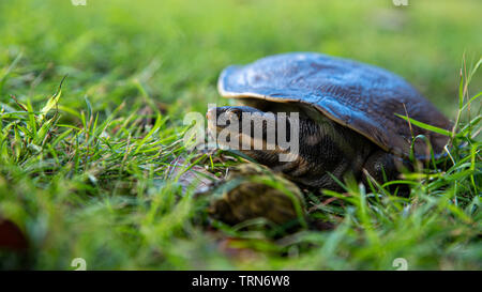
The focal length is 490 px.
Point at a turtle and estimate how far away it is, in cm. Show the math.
Location: (328, 119)
Edge pixels: (210, 108), (448, 138)
Apparent size = sqrt((448 - 210)^2 + (138 - 108)^2) = 240 px
True size: about 15.5 cm
Distance = focal length * true size / apparent size = 490 * 15.5 / 240 = 31.6 cm
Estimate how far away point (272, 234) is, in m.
0.226
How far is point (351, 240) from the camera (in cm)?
22.1
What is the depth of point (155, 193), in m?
0.235
